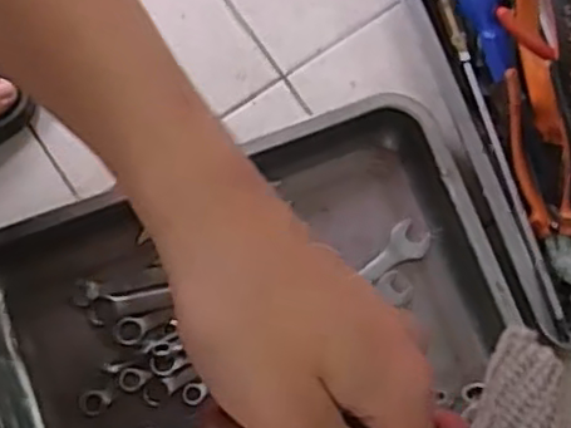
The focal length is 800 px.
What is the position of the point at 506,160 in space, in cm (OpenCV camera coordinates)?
(17.9, -4.4, 64.8)

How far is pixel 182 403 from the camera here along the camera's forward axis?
2.028 ft

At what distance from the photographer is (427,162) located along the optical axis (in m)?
0.633

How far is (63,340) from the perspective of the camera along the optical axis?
629 mm

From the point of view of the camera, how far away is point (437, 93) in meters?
0.659

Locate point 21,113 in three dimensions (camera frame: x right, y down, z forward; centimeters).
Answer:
(-21.7, -8.2, 65.9)

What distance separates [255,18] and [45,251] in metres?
0.265

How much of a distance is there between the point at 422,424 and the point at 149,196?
115 mm

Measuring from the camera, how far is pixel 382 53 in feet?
2.200

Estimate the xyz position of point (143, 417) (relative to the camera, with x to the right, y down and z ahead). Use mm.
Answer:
(-109, 156, 612)

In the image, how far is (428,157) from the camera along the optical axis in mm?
633

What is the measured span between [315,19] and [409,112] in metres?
0.125

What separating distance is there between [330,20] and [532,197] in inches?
8.84

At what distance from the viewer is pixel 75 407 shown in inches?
24.40

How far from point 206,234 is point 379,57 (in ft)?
1.524

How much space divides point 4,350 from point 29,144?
0.563ft

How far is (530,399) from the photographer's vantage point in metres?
0.247

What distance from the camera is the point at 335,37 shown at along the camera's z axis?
681 mm
